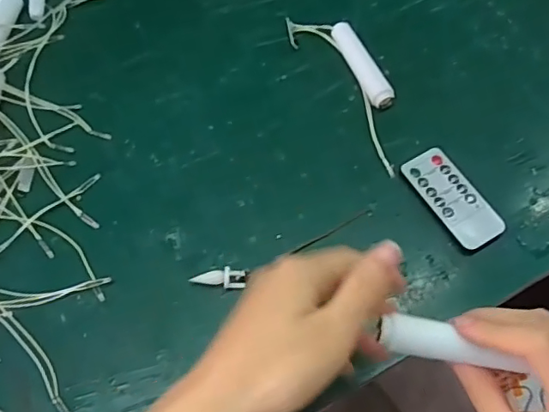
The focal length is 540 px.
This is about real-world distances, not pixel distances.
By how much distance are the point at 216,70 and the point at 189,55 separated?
32mm

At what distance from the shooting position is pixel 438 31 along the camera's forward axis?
50.0 cm

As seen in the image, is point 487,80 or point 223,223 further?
point 487,80

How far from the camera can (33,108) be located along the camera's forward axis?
447mm

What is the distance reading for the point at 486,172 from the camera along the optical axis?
42.3cm

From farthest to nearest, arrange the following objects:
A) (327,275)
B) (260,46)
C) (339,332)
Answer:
(260,46), (327,275), (339,332)

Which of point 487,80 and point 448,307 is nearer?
point 448,307

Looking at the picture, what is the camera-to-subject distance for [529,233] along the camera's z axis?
1.318 feet

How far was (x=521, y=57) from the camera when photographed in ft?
1.580

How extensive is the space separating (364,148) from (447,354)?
204 mm

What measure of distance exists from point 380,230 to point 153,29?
0.280 m

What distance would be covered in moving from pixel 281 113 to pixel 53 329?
9.58 inches

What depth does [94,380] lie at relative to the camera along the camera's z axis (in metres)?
0.355

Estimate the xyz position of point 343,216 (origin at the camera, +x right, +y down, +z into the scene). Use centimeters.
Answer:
(5.3, 0.8, 41.2)

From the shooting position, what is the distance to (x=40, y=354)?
1.189 ft

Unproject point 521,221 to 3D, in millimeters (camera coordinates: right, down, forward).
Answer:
(185, 11, 404)

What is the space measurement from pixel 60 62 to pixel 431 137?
0.328 m

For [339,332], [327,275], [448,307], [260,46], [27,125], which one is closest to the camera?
[339,332]

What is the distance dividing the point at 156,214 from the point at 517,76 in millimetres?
331

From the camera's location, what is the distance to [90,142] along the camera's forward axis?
440mm

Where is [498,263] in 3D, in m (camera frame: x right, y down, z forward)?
(0.162, 0.041, 0.391)

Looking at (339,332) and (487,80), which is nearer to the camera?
(339,332)

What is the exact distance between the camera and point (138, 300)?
1.237 feet
